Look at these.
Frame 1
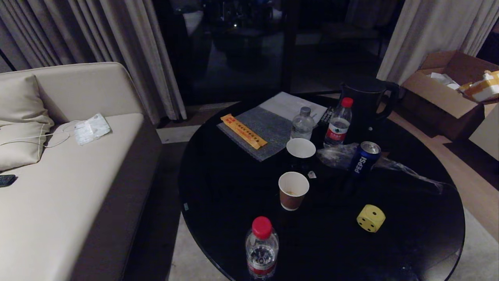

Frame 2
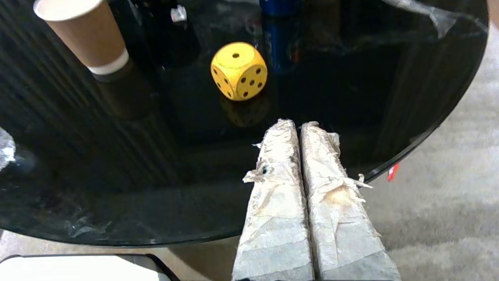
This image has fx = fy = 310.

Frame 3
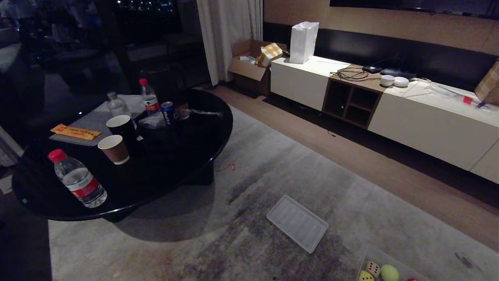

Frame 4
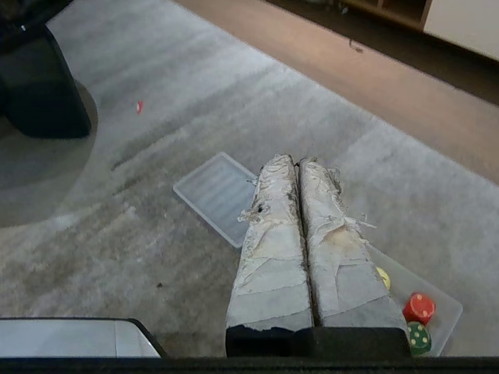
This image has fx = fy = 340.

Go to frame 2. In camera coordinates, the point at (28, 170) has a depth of 366 millimetres.
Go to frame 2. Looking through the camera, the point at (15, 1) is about 584 millimetres away.
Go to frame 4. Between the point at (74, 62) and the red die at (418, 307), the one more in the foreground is the red die at (418, 307).
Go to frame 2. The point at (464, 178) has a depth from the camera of 702 millimetres.
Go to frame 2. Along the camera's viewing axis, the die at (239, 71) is 343 millimetres out.
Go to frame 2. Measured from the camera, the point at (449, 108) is 339 millimetres away.
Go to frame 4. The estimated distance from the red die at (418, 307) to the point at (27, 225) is 951 millimetres.
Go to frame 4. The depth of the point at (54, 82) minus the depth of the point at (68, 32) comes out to -634 millimetres.
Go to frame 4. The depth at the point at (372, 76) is 1164 millimetres.
